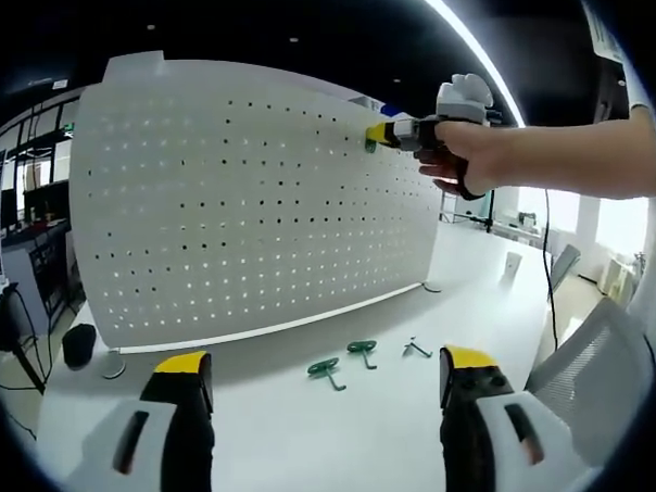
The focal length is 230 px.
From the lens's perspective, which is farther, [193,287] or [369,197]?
[369,197]

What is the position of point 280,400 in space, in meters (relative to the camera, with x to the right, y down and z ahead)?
(-0.055, 0.181, 0.221)

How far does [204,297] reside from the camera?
27.5cm

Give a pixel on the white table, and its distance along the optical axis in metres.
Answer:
[300, 439], 0.172 metres

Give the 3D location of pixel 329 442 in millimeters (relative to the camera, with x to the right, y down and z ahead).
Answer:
(3, 200, 170)

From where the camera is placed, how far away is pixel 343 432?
0.601 ft

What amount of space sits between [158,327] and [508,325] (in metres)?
0.655

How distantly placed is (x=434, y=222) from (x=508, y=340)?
13.33 inches

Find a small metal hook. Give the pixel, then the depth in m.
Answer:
(415, 350), 0.323 m

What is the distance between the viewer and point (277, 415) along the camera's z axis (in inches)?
7.83

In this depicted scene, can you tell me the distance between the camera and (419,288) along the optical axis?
558 millimetres

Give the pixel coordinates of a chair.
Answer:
(592, 362)

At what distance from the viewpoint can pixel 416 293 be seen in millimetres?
526

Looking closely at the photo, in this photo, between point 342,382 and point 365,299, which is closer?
point 342,382

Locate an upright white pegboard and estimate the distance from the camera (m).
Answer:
[244, 198], 0.274 m

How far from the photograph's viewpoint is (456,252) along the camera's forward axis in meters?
0.935

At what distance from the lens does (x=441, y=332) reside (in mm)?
368

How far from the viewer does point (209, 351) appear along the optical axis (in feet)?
0.916

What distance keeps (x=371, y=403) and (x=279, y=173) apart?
31.5 cm

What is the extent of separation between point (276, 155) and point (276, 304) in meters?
0.219
